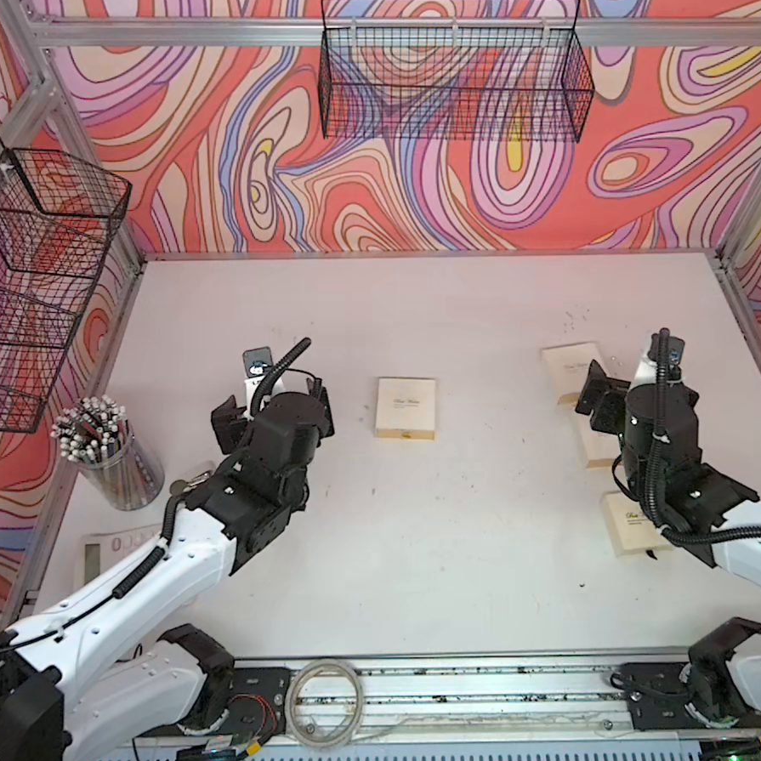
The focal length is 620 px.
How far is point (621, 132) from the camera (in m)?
1.067
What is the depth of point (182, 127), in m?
1.047
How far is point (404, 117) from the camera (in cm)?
104.9
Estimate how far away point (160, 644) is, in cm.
63.4
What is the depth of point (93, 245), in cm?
79.6
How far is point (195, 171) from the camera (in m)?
1.115
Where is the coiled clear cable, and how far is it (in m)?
(324, 662), 0.757 m
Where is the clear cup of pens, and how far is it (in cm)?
(97, 434), 77.7 cm
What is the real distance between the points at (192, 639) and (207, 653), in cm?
2.4
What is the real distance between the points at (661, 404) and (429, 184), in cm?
65.5
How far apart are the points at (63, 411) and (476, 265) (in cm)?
77.3
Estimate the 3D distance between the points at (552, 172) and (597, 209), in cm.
13.3
